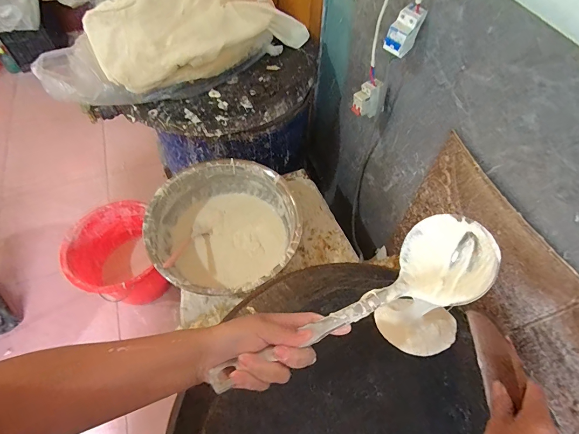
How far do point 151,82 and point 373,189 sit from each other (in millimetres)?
688

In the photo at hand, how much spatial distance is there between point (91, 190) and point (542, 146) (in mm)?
2093

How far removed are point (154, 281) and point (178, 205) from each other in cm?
43.4

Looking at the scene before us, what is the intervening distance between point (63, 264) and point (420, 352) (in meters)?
1.227

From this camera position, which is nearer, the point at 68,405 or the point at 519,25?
the point at 68,405

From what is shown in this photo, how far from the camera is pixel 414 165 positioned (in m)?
0.795

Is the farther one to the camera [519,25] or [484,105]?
[484,105]

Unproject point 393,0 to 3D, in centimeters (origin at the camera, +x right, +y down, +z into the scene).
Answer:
(20.0, -41.6, 63.9)

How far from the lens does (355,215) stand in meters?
1.176

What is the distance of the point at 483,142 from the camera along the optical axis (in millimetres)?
578

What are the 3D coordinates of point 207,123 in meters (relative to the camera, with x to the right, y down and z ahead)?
(-0.220, -0.251, 0.889)

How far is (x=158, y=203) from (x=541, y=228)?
81.7cm

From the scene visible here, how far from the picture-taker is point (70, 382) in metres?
0.327

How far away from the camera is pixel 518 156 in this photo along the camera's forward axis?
522mm

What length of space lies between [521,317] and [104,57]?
3.770 ft

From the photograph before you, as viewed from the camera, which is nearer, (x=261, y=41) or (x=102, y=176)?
(x=261, y=41)

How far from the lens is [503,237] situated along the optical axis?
0.567m

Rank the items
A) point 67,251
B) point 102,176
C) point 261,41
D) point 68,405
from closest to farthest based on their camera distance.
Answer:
point 68,405 < point 261,41 < point 67,251 < point 102,176

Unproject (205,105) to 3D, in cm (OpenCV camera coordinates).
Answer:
(-23.4, -31.1, 92.8)

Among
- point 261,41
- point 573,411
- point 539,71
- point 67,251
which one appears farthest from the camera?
point 67,251

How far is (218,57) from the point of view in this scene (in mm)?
869

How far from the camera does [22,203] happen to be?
1.892 meters

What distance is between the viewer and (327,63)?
1235 millimetres
